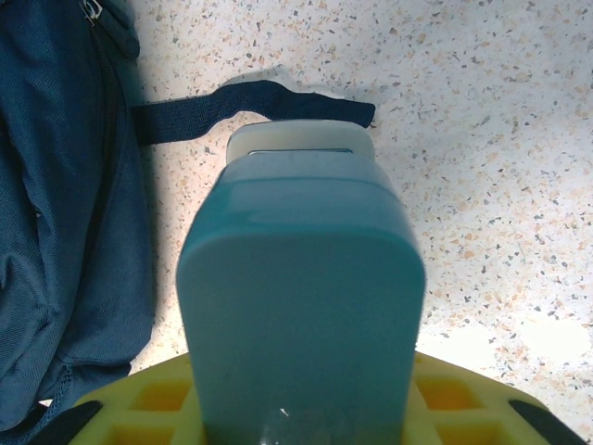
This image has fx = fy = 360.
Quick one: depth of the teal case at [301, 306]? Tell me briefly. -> In camera coordinates, the teal case at [301, 306] has a depth of 48 millimeters.
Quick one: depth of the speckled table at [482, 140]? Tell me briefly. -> In camera coordinates, the speckled table at [482, 140] has a depth of 167 millimeters.
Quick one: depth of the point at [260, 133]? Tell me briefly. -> In camera coordinates, the point at [260, 133] has a depth of 84 millimeters.
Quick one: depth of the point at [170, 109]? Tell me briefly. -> In camera coordinates, the point at [170, 109] has a depth of 223 millimeters.
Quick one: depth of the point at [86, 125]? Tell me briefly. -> In camera coordinates, the point at [86, 125] has a depth of 188 millimeters.
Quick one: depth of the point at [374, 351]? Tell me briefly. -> In camera coordinates, the point at [374, 351] has a depth of 50 millimeters.
